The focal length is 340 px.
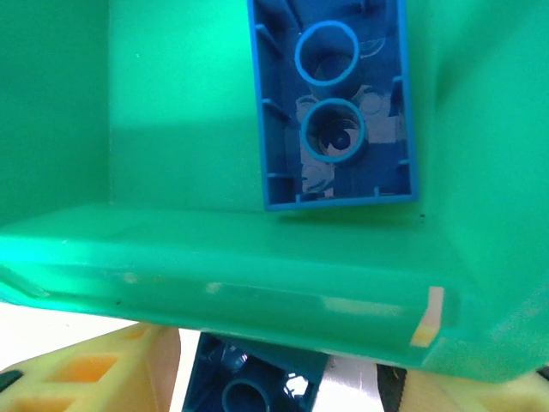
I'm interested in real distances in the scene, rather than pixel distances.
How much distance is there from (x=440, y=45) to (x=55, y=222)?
4.02 inches

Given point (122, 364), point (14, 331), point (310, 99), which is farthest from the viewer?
point (14, 331)

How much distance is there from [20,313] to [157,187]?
0.291 ft

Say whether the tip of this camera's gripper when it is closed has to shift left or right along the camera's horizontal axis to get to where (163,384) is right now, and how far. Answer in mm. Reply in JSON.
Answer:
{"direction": "left", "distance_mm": 28}

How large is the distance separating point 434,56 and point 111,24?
101 mm

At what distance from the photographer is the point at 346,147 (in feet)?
0.289

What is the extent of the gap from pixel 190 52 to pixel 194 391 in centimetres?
9.7

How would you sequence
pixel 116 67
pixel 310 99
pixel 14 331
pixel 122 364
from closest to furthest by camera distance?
pixel 122 364 → pixel 310 99 → pixel 116 67 → pixel 14 331

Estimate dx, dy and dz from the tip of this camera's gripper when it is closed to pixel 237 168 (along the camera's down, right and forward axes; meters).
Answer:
(-0.047, -0.011, 0.008)

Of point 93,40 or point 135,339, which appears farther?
point 93,40

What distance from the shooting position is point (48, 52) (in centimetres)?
9.1

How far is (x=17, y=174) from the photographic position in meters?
0.084

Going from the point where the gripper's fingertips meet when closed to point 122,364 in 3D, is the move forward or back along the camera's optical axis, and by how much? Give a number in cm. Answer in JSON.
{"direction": "back", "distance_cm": 2.7}

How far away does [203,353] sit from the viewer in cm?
8.7

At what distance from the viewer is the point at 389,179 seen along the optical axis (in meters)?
0.085

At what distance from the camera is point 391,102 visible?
3.26 inches

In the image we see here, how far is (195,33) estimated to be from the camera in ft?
0.336

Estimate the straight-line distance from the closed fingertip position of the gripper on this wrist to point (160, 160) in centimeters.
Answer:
6.4

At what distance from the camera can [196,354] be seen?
8.6 centimetres

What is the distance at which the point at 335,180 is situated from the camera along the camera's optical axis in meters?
0.089

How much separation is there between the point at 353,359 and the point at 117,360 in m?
0.063

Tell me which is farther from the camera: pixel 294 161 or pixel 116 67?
pixel 116 67

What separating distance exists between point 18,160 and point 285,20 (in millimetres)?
77

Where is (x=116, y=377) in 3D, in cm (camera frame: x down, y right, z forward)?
(3.1, -2.8, 6.1)

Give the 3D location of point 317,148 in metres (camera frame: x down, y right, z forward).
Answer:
(-0.015, 0.012, 0.087)

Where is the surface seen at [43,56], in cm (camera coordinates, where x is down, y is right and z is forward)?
(-4.1, -6.1, 9.0)
